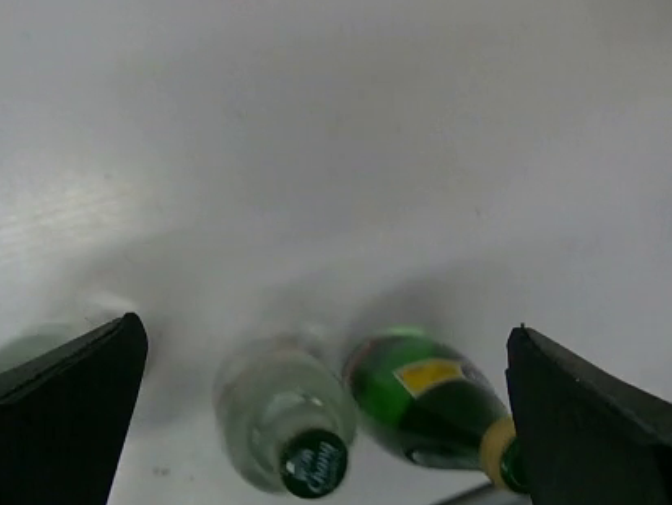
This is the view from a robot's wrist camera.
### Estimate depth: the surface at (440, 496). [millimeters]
About 424 mm.

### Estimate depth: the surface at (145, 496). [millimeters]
About 382 mm.

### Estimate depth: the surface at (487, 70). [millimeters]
About 439 mm.

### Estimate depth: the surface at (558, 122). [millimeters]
About 450 mm.

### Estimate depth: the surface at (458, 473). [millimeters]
About 427 mm.

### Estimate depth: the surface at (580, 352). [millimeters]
About 450 mm.

